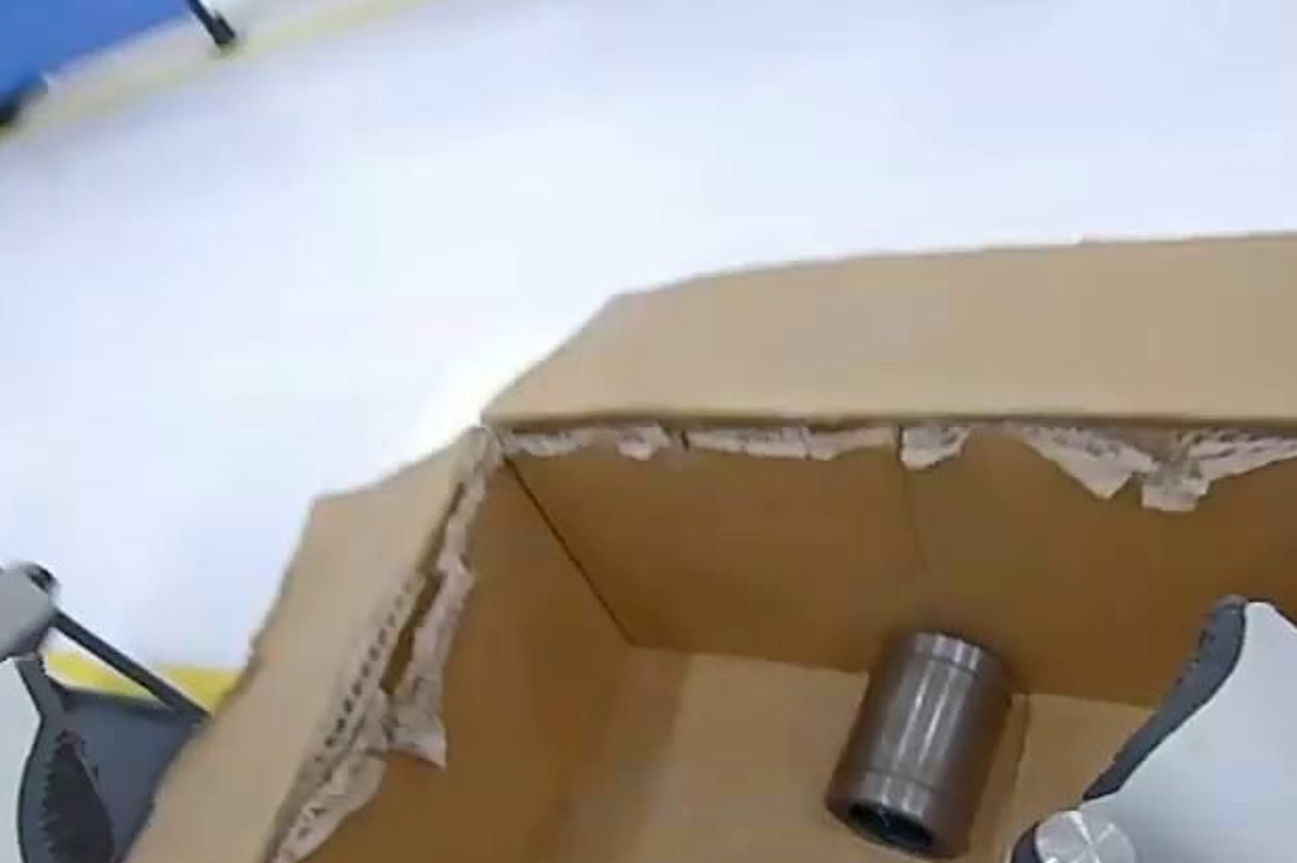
The true width of the short metal cylinder is 5.2 centimetres.
Measured along its longest side, the short metal cylinder is about 8.4 centimetres.
The distance between the lens and the short metal cylinder is 35.9 centimetres.
